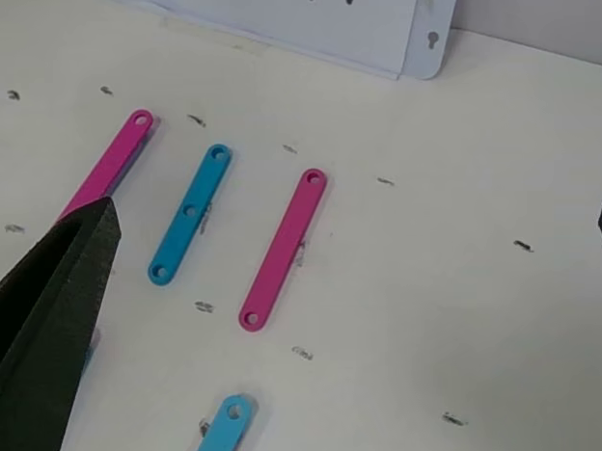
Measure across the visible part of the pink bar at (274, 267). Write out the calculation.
Real size ≈ 12.8 cm
Endpoints: (247, 329), (318, 170)
Apparent size = √((318 - 247)² + (329 - 170)²) = 174 px
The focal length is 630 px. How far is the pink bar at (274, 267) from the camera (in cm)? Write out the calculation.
Depth = focal length × real size / apparent size = 630 × 12.8 / 174 = 46.3 cm
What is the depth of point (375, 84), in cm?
49.8
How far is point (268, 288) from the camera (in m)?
0.431
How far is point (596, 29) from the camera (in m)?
0.454
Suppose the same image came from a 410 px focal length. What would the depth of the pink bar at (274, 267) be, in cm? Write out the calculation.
Depth = focal length × real size / apparent size = 410 × 12.8 / 174 = 30.2 cm
